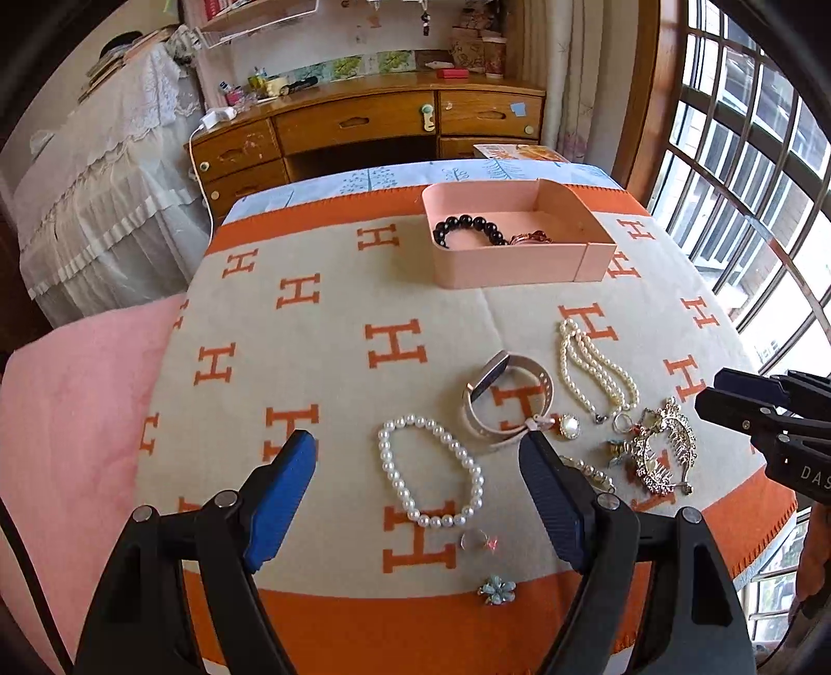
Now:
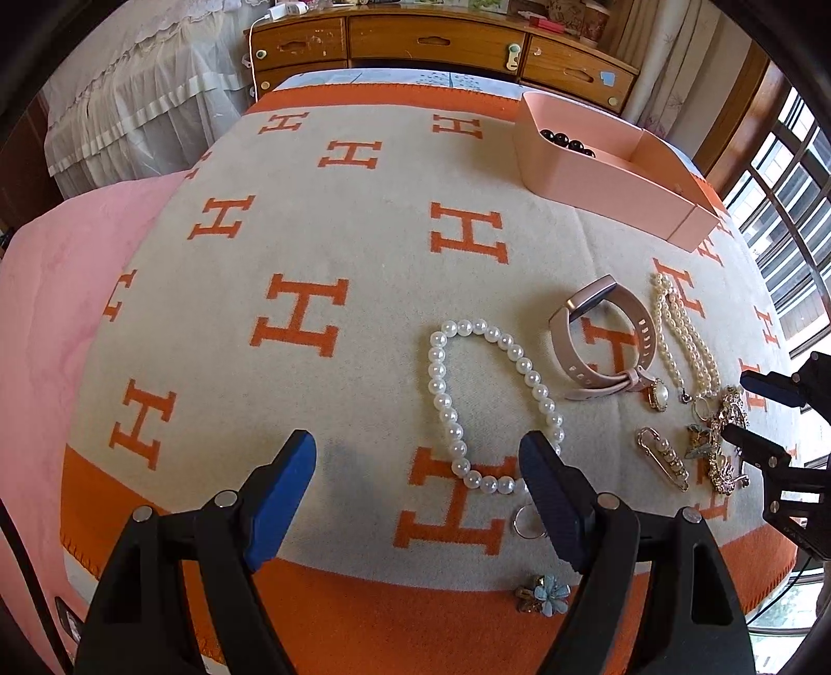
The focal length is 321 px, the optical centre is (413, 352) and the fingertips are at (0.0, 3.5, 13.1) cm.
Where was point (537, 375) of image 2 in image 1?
[456, 442]
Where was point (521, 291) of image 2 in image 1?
[440, 380]
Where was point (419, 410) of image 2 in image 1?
[380, 484]
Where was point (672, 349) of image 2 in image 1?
[581, 382]
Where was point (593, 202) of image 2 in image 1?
[495, 279]
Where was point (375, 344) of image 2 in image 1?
[343, 446]
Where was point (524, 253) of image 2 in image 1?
[440, 348]
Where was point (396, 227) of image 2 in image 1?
[343, 353]
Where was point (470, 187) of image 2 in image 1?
[393, 300]
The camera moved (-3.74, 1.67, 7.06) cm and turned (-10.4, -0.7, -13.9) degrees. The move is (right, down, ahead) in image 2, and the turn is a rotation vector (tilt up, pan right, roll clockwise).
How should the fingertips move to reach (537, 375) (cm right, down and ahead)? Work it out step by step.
Same point in image 1: (456, 442)
Lens distortion: small
Corrected for the turn = (456, 442) rotated by (10.4, 0.7, 13.9) degrees = (443, 390)
Shift in x = 443 - 537 = -94 px
Pixels from centre = 443 - 413 = 30 px
Depth = (focal length · move right - pixels from centre · move ahead) / shift = (321 · (-3.74) - 30 · 7.06) / (-94) = (-1200.54 - 211.8) / (-94) = -1412.34 / (-94) = 15.0 cm
Right of the camera ≈ 6.1 cm
Down from the camera ≈ 1.1 cm
Offset = (right, down, depth) - fingertips = (6.1, 1.1, 15.0) - (0.0, 3.5, 13.1) = (6.1, -2.4, 1.9) cm
Between the fingers? no
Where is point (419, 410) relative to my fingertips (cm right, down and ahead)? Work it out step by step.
Same point in image 1: (380, 484)
Lens distortion: too large to triangulate
Estimated depth ≈ 13.9 cm
Right of the camera = (x - centre x) · depth / focal length = (419 - 413) · 13.9 / 321 = 0.3 cm
Down from the camera = (y - centre y) · depth / focal length = (410 - 352) · 13.9 / 321 = 2.5 cm
Offset = (right, down, depth) - fingertips = (0.3, 2.5, 13.9) - (0.0, 3.5, 13.1) = (0.3, -1.0, 0.8) cm
Between the fingers? maybe
